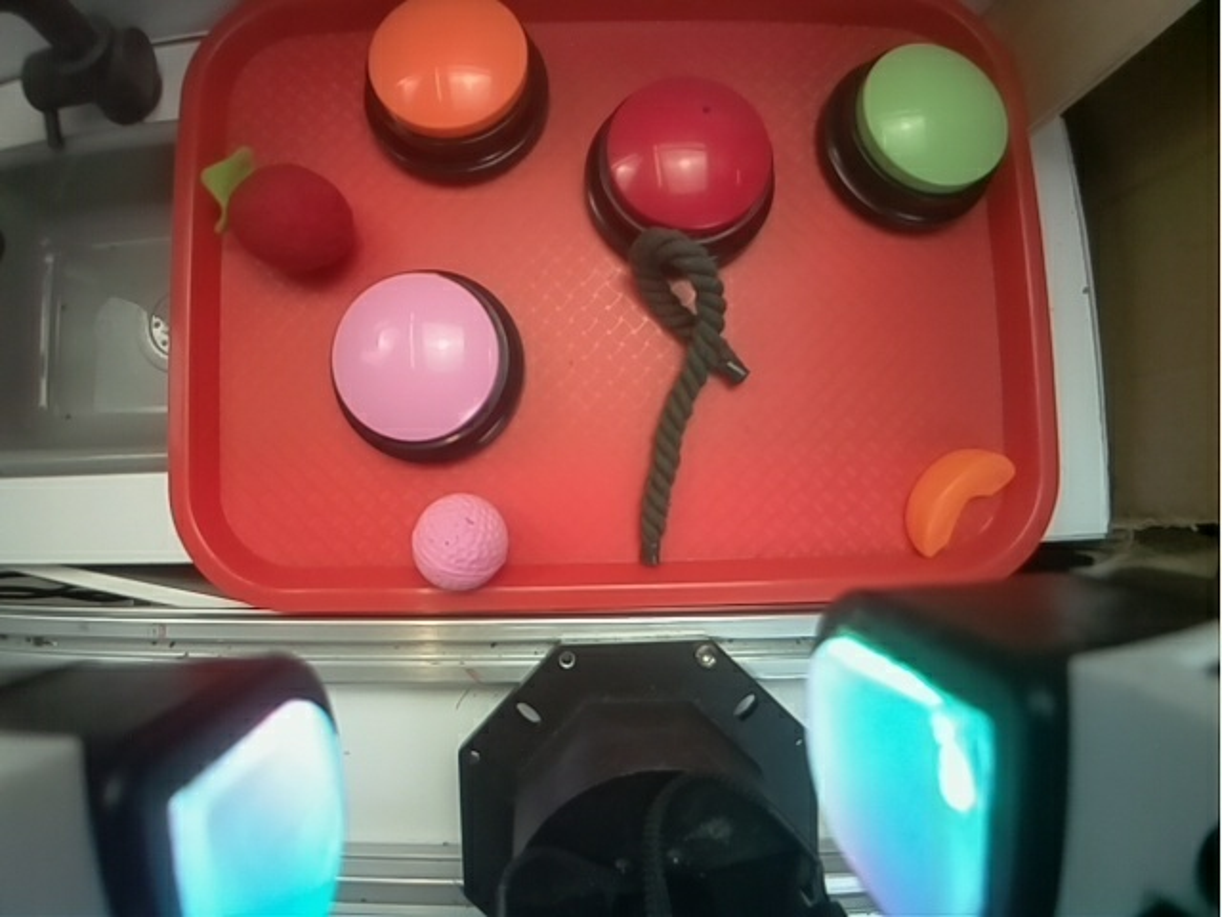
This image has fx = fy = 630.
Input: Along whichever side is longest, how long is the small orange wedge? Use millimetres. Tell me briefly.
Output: The true length of the small orange wedge, not its pixel size, is 57mm.
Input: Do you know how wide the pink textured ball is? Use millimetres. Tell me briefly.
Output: The breadth of the pink textured ball is about 42mm.
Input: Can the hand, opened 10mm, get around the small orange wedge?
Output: nope
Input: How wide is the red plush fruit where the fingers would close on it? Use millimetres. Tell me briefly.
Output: To fit around the red plush fruit, the fingers should spread 42mm.
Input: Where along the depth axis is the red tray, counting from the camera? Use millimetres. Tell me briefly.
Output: Relative to the camera, the red tray sits at a depth of 294mm.
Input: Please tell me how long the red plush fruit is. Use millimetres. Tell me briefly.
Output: Taking its longest dimension, the red plush fruit measures about 68mm.
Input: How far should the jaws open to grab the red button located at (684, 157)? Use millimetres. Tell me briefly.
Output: The true width of the red button located at (684, 157) is 74mm.
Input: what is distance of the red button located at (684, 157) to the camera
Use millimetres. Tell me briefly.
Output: The red button located at (684, 157) has a depth from the camera of 259mm.
